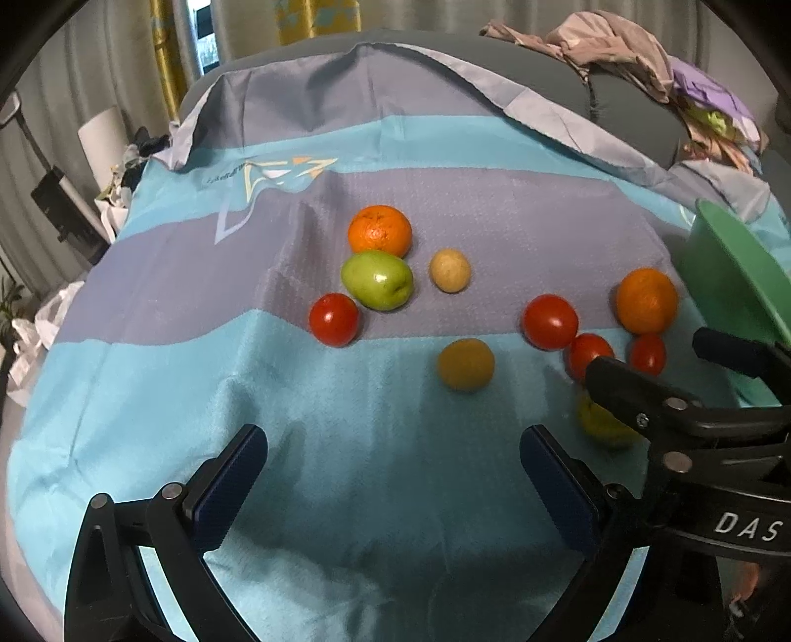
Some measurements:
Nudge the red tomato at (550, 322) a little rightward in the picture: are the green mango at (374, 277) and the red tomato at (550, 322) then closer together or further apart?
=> Further apart
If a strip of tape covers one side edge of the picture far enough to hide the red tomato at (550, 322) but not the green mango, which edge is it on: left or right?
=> Right
